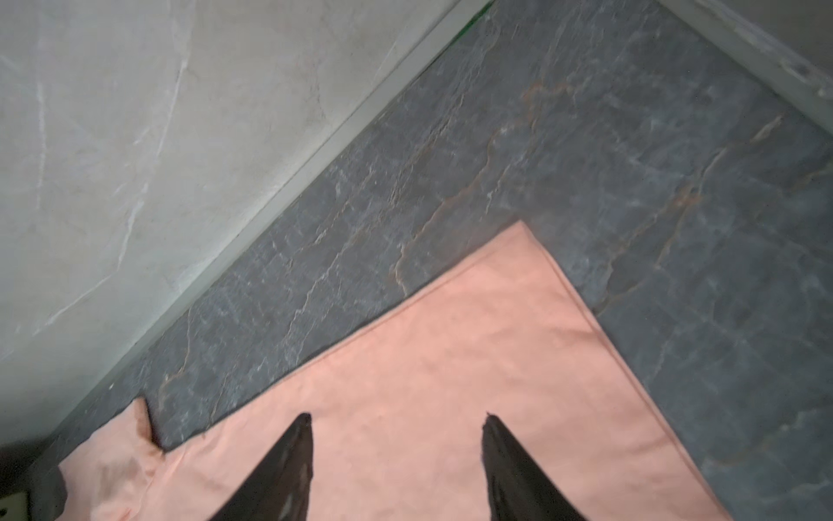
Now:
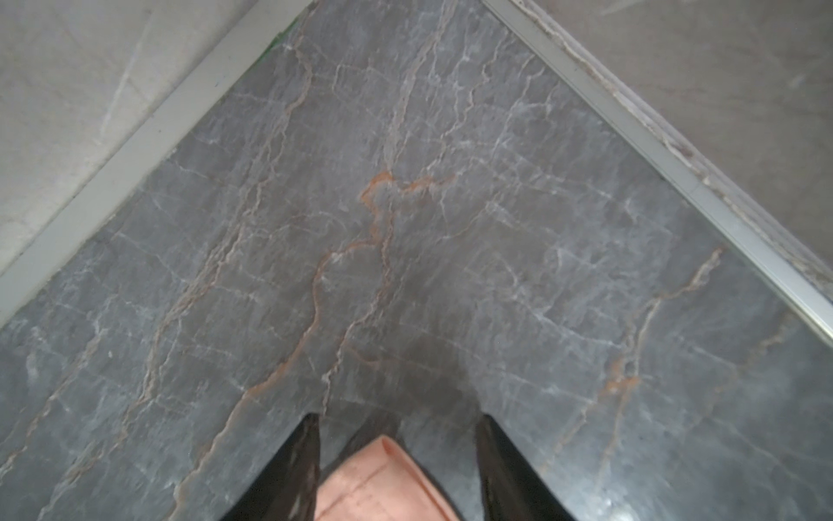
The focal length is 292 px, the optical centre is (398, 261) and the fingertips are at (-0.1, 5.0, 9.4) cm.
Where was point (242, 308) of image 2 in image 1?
[446, 159]
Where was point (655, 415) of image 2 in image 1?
[709, 220]
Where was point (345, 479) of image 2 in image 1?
[496, 242]
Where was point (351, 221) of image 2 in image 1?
[514, 110]
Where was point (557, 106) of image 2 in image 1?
[664, 31]
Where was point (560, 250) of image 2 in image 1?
[653, 120]
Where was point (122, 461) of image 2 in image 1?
[377, 233]
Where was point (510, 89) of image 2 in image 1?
[631, 25]
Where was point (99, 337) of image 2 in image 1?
[371, 175]
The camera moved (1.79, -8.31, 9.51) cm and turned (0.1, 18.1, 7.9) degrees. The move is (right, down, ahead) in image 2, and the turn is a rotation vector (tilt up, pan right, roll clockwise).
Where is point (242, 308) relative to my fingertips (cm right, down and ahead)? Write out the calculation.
In image 1: (446, 159)
Lens distortion: small, but non-square pixels can throw off triangulation
Depth ≈ 10.9 cm
Right of the camera = (x - centre x) · depth / focal length = (242 - 398) · 10.9 / 292 = -5.8 cm
Down from the camera = (y - centre y) · depth / focal length = (308 - 261) · 10.9 / 292 = 1.8 cm
From the fingertips = (right, down, depth) - fingertips = (-5.8, 1.8, 10.9) - (-0.1, 5.0, 9.4) = (-5.7, -3.2, 1.5) cm
Between the fingers? no
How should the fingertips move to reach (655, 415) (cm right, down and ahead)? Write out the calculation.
In image 1: (709, 220)
Lens distortion: small
Without the rotation = (709, 220) rotated by (-0.1, -18.1, -7.9) degrees = (552, 202)
Parallax in y = 202 - 415 = -213 px
Pixels from centre = 202 - 261 = -59 px
Depth = (focal length · move down - pixels from centre · move ahead) / parallax = (292 · (-8.31) - (-59) · 9.51) / (-213) = (-2426.52 - (-561.09)) / (-213) = -1865.43 / (-213) = 8.8 cm
Right of the camera ≈ 7.8 cm
Down from the camera ≈ 4.4 cm
From the fingertips = (right, down, depth) - fingertips = (7.8, 4.4, 8.8) - (-0.1, 5.0, 9.4) = (7.9, -0.6, -0.6) cm
Between the fingers? no
